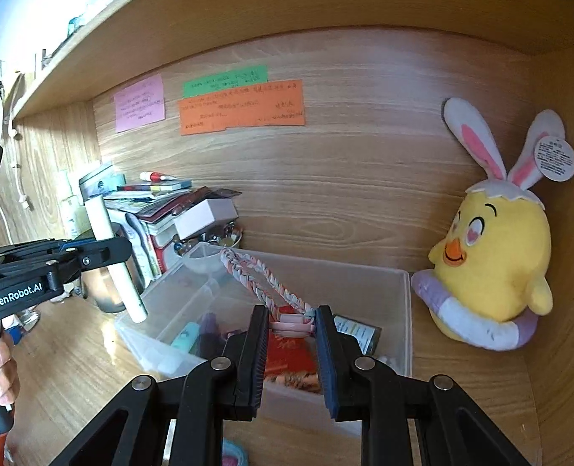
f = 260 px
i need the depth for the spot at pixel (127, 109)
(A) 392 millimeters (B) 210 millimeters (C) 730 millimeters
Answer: (A)
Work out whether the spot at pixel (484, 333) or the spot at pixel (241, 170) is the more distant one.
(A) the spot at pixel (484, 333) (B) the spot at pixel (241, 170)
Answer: (B)
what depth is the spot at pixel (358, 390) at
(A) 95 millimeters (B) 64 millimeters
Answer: (B)
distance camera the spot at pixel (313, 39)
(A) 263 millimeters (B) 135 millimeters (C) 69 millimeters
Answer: (A)
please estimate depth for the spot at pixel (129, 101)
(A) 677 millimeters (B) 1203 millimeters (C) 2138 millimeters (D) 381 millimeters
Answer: (D)
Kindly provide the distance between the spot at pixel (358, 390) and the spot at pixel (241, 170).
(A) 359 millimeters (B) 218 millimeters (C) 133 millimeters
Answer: (A)
